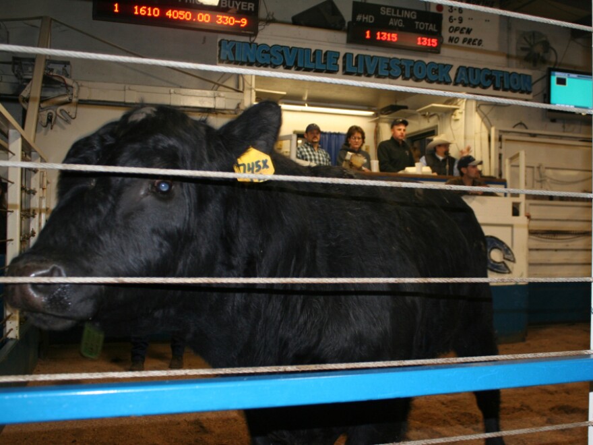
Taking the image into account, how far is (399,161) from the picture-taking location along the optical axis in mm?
8188

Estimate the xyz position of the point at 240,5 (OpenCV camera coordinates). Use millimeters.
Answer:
(-912, -3556, 7562)

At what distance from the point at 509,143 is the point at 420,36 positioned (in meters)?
3.07

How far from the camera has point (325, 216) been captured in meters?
2.13

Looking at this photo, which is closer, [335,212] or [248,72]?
[248,72]

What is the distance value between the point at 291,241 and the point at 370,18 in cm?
790

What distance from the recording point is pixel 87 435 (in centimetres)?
313

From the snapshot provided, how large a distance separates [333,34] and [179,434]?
25.7ft

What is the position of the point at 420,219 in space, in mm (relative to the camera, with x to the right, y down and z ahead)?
(754, -18, 2811)

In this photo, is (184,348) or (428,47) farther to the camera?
(428,47)

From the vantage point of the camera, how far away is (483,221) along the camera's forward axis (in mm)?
6383

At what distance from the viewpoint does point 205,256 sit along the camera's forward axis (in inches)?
68.4

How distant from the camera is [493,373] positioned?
3.56ft

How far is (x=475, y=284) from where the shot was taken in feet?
10.3

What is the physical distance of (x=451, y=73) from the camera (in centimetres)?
944

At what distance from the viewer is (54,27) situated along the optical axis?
25.4 feet

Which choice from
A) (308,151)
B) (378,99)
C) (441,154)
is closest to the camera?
(308,151)

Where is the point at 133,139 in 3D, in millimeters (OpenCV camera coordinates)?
(-550, -278, 1551)

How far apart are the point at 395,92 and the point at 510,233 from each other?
14.8 feet

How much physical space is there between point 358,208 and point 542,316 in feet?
22.9

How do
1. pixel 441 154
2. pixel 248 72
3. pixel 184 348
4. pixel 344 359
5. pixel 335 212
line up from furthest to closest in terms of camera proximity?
pixel 441 154 → pixel 184 348 → pixel 335 212 → pixel 344 359 → pixel 248 72

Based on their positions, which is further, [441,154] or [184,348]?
[441,154]

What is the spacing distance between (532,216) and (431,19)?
432 cm
